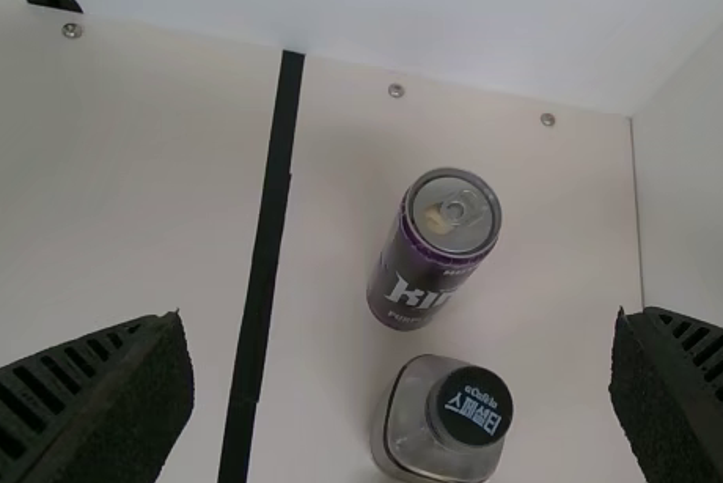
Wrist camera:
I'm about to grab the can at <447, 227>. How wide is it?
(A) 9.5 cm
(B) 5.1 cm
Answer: B
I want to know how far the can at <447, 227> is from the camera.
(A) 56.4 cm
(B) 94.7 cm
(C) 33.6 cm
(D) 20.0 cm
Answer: C
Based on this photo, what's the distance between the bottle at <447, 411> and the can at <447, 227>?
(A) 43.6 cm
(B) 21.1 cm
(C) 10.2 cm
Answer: C
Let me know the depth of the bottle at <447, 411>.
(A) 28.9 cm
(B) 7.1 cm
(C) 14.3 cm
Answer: A
